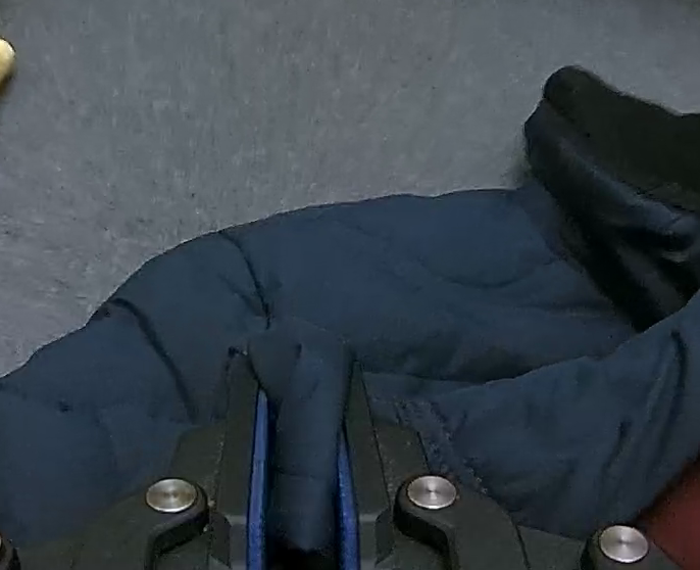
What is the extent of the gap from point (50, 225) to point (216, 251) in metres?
0.08

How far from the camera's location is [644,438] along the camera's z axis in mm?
146

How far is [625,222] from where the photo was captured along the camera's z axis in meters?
0.20

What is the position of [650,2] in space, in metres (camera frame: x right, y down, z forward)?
(0.202, -0.176, 0.346)

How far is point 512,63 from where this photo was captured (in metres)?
0.29

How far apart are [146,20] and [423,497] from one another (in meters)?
0.27

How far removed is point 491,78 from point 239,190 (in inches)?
5.42

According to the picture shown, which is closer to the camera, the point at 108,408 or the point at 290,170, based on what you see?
the point at 108,408

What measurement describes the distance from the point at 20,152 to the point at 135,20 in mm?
94

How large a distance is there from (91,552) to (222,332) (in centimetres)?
11.5

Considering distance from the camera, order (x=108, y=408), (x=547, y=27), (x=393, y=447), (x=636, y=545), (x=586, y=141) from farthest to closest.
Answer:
(x=547, y=27)
(x=586, y=141)
(x=108, y=408)
(x=393, y=447)
(x=636, y=545)

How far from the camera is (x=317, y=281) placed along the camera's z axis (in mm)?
194

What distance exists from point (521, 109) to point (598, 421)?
0.18 m

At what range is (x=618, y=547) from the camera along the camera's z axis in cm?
7.1

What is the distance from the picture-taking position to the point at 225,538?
7.5cm

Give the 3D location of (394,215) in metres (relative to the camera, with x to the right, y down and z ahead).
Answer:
(0.016, -0.024, 0.217)

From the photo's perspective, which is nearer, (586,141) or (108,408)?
(108,408)

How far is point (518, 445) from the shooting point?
0.15 meters

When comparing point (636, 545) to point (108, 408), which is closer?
point (636, 545)

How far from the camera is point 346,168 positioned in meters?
0.25

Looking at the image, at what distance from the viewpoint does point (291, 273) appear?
19.4 centimetres

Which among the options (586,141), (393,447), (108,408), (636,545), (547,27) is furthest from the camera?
(547,27)

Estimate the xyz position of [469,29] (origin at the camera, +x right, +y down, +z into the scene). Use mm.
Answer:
(65, -131, 303)
